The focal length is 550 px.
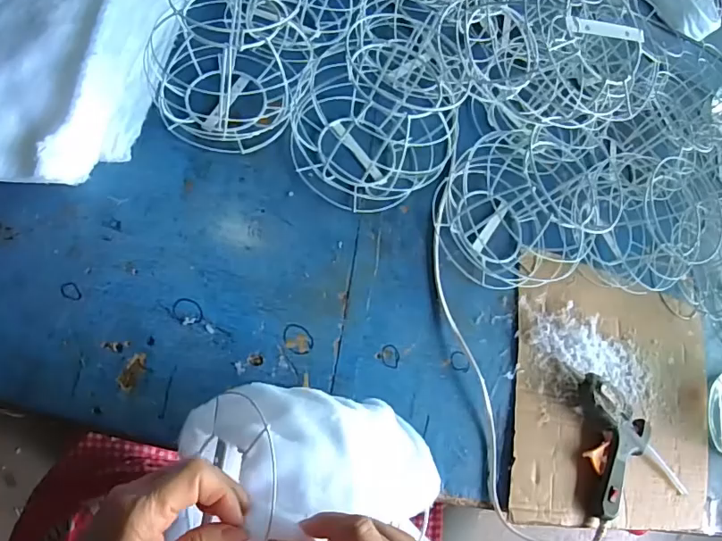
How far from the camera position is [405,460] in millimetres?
342

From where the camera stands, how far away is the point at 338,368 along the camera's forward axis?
1.467 feet

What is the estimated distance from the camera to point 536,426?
1.587ft

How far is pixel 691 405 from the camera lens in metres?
0.57

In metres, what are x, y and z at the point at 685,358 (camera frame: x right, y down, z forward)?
(0.407, 0.086, 0.590)

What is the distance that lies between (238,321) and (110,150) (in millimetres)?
187

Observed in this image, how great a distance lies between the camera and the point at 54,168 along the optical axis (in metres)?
0.38

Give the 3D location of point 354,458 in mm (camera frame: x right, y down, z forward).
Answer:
(-2, 104, 293)

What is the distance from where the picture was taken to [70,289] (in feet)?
1.30

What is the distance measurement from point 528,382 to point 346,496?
0.925 feet

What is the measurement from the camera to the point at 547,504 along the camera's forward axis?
46.0 centimetres

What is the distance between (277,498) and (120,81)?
0.38 meters

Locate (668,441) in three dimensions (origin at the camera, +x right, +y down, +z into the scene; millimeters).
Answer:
(359, 172, 536)

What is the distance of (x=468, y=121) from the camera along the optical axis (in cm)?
58.2

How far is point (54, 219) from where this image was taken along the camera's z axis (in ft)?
1.35

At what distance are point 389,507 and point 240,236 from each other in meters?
0.26
